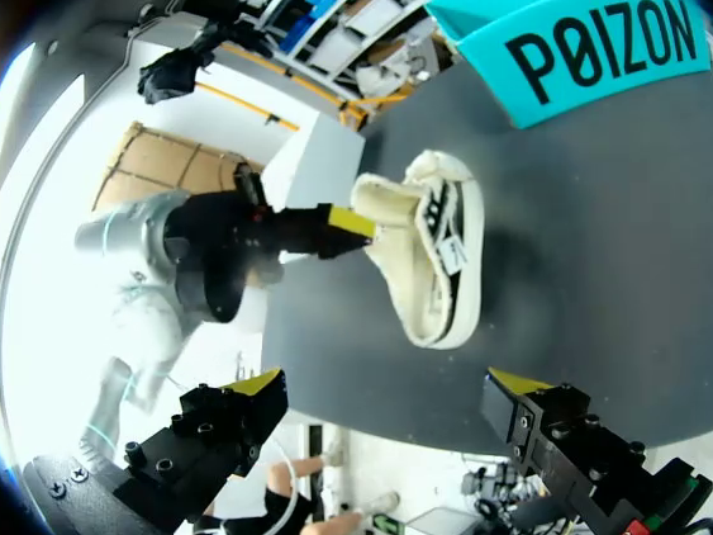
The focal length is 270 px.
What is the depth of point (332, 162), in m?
0.532
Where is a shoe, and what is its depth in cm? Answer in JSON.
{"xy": [450, 230], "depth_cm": 27.1}
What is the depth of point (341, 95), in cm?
204.4
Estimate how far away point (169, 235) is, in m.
0.171
